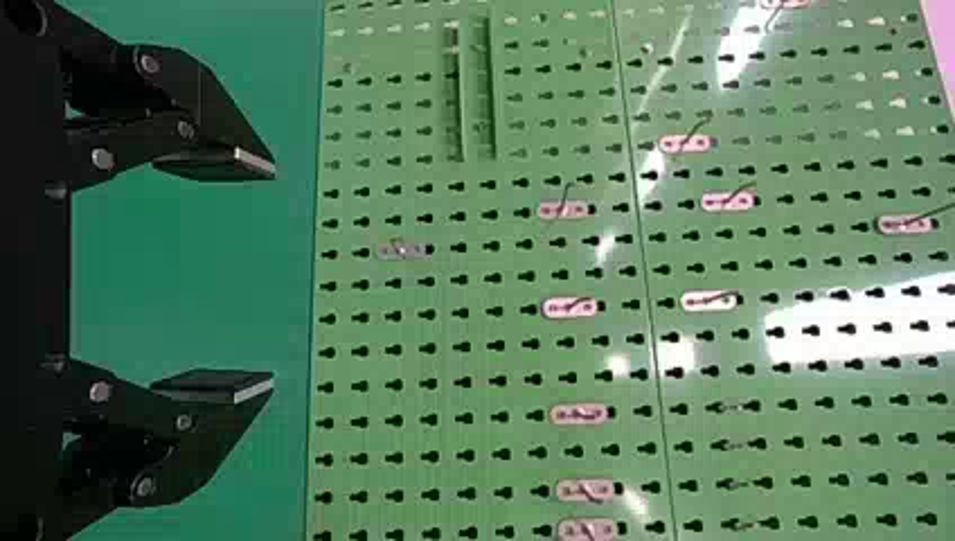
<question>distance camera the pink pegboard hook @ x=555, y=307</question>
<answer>Around 28.9 inches</answer>
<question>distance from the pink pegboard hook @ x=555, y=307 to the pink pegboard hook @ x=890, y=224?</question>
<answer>Around 20.8 inches</answer>
